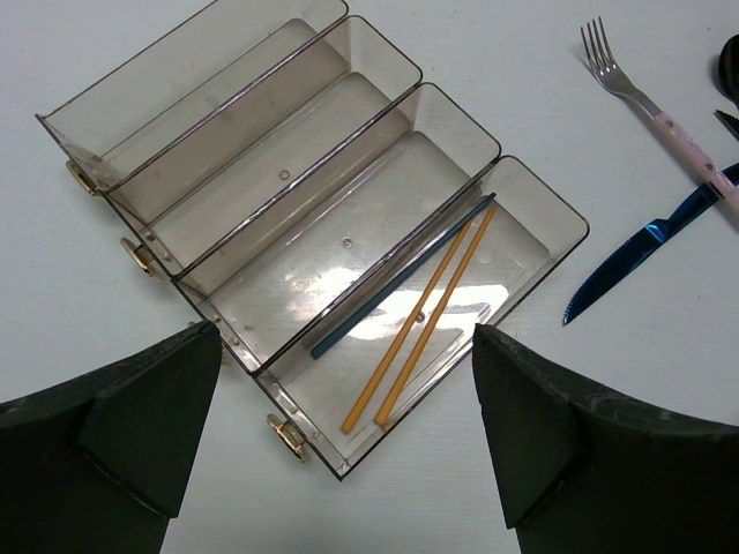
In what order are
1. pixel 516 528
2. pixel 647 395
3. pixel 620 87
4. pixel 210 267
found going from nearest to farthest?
pixel 516 528, pixel 210 267, pixel 647 395, pixel 620 87

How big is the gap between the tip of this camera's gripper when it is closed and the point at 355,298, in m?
0.186

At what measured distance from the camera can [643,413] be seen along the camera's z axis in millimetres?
74

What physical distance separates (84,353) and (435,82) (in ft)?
1.173

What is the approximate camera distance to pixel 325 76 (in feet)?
1.237

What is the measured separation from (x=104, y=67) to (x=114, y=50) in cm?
1.9

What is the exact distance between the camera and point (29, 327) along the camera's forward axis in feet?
1.109

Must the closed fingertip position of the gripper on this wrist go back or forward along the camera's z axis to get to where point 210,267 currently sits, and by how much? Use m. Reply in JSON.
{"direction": "forward", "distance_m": 0.155}

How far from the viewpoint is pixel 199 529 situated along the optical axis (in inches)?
11.97

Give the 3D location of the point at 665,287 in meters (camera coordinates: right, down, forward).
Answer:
(0.235, 0.005, 0.346)

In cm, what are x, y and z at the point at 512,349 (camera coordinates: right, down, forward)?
(3.9, 1.7, 11.5)

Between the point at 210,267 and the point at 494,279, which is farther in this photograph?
the point at 494,279

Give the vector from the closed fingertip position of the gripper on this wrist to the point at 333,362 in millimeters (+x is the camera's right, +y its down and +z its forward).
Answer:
(-15, 43, 182)

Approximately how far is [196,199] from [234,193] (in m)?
0.031

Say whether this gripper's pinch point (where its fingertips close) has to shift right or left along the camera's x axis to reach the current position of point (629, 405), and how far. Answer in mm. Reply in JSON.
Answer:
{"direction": "right", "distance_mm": 53}

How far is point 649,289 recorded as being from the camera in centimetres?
34.6

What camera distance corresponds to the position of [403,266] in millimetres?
348

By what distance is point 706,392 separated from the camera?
32.6cm

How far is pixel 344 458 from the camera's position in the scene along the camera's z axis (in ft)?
1.031

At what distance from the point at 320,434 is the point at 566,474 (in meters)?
0.255

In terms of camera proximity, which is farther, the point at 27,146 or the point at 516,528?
the point at 27,146

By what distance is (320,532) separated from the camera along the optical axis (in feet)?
0.996

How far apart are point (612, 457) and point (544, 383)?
2.8cm

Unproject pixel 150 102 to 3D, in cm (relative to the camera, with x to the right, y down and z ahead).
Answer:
(-17.1, -14.6, 36.6)

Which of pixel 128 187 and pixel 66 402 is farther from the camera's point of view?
pixel 128 187

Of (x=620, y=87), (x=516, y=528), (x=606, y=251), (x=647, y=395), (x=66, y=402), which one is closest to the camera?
(x=66, y=402)

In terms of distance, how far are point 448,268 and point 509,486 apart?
0.249m
